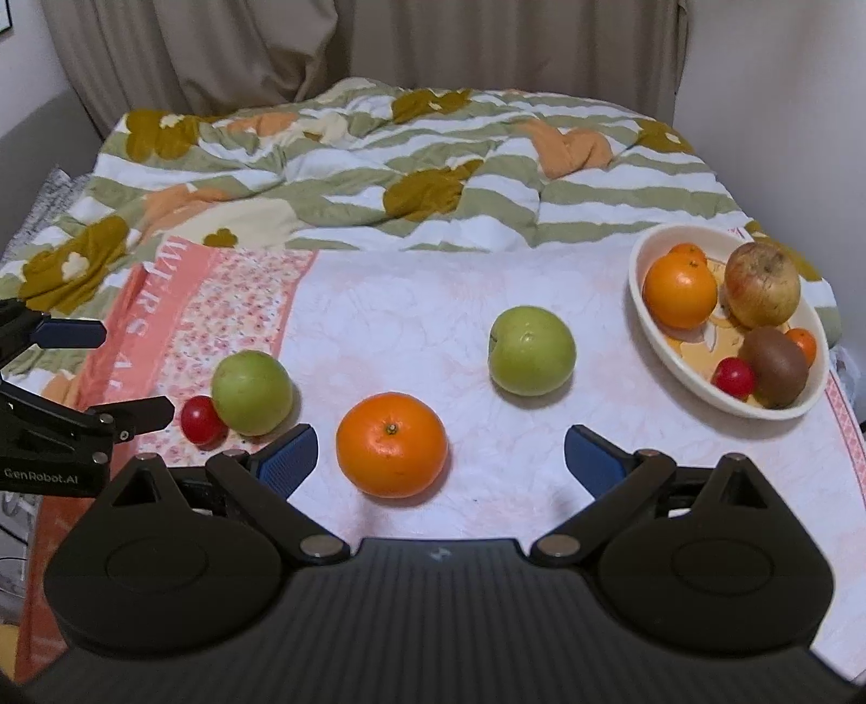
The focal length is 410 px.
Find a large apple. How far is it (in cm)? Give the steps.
Location: (530, 353)
Edges: (532, 306), (532, 396)
Size in pixels = 396 - 306 = 90 px
Physical size ≈ 5.3 cm
Distance = focal length · physical size / size in pixels = 410 · 5.3 / 90 = 24.1 cm
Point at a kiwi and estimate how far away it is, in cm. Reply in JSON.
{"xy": [780, 367], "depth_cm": 20.5}
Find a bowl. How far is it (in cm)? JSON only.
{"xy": [696, 384], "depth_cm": 21.5}
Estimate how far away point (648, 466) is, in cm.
8.0
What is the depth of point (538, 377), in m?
0.226
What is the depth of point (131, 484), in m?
0.067
